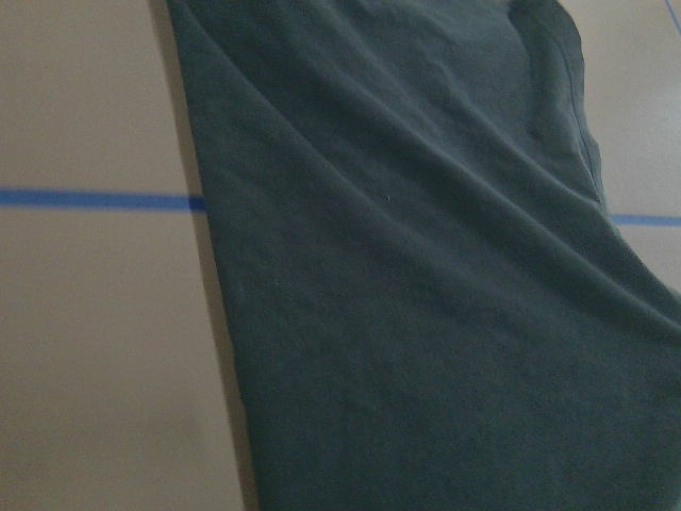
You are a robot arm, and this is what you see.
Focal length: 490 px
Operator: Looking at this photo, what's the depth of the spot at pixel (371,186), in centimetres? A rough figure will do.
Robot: 32
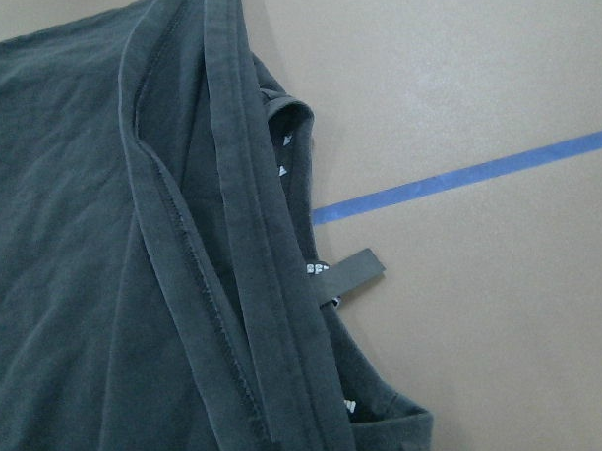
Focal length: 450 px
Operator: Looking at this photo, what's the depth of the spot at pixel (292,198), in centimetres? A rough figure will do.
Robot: 25
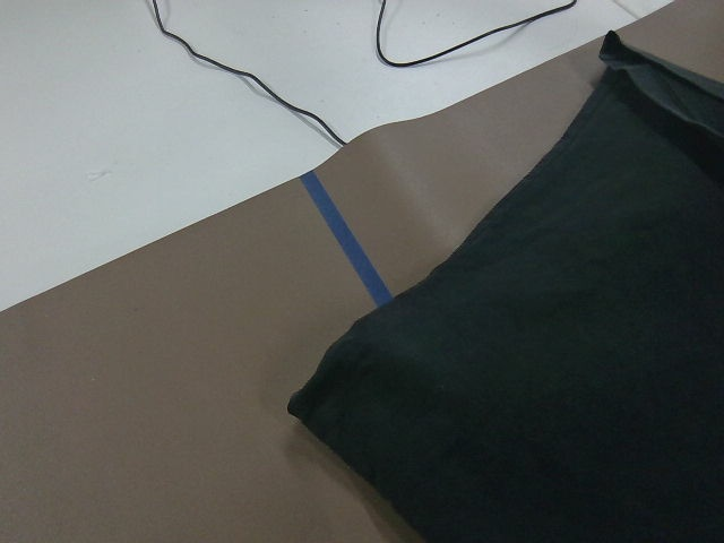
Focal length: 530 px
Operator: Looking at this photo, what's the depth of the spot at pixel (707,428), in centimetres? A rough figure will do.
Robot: 24
